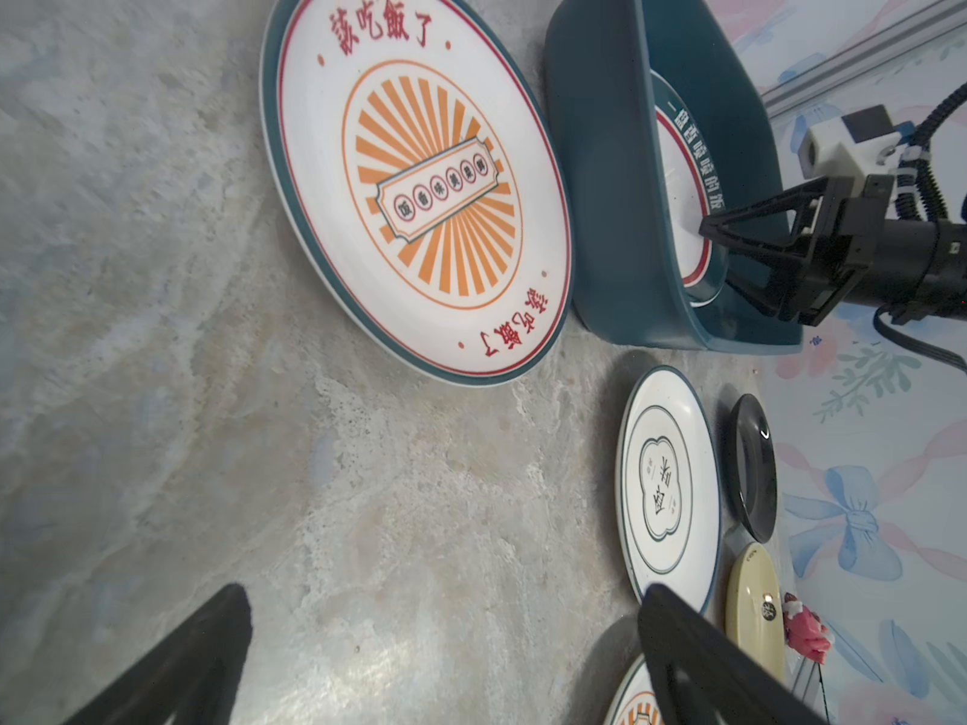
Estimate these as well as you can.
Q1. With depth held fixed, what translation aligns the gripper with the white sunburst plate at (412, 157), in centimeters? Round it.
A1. left by 2 cm / up by 9 cm

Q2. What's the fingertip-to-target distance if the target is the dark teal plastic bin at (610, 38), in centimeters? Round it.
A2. approx. 28 cm

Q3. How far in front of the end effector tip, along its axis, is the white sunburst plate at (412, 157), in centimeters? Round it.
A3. approx. 15 cm

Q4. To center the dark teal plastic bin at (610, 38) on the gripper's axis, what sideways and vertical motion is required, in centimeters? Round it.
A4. right by 9 cm / up by 14 cm

